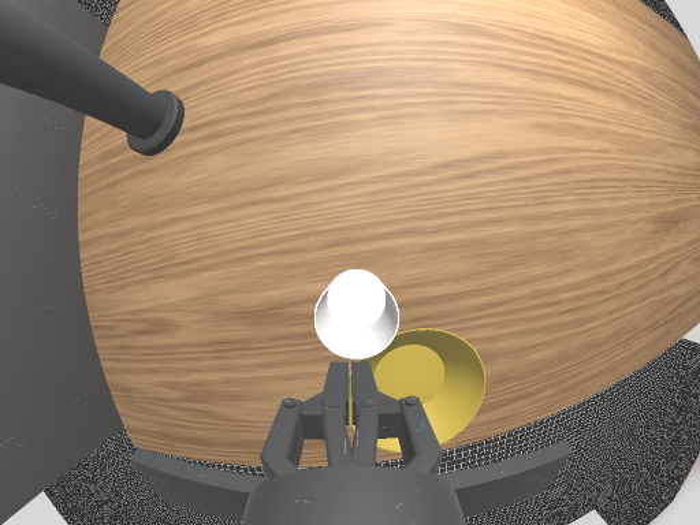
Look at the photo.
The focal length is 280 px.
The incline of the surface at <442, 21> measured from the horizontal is 0°.
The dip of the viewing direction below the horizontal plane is 87°.
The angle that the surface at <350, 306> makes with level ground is 0°.
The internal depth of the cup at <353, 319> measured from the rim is 0.082 m.
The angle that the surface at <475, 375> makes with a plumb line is 30°.
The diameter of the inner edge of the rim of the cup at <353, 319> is 0.061 m.
